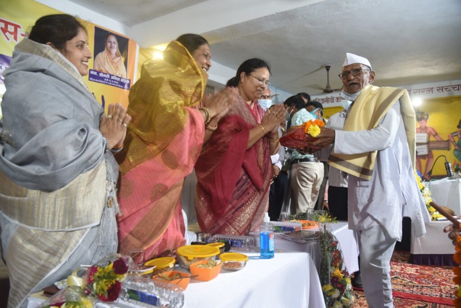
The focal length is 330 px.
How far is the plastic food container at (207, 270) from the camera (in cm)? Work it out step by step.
Endpoints: (189, 271), (221, 268)
Actual size ≈ 11.4 cm
Size in the image = √((221 - 189)² + (271 - 268)²) = 32 px
Distance from the camera = focal length × actual size / size in the image = 330 × 11.4 / 32 = 117.6 cm
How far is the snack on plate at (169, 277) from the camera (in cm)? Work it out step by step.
Endpoints: (153, 279), (187, 273)
Actual size ≈ 11.5 cm
Size in the image = √((187 - 153)² + (279 - 273)²) = 35 px
Distance from the camera = focal length × actual size / size in the image = 330 × 11.5 / 35 = 108.4 cm
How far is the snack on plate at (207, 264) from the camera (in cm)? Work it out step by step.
Endpoints: (196, 266), (220, 262)
Actual size ≈ 8.9 cm
Size in the image = √((220 - 196)² + (266 - 262)²) = 24 px
Distance from the camera = focal length × actual size / size in the image = 330 × 8.9 / 24 = 122.4 cm
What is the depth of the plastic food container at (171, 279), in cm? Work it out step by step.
Endpoints: (153, 275), (187, 287)
Actual size ≈ 11.6 cm
Size in the image = √((187 - 153)² + (287 - 275)²) = 36 px
Distance from the camera = focal length × actual size / size in the image = 330 × 11.6 / 36 = 106.3 cm
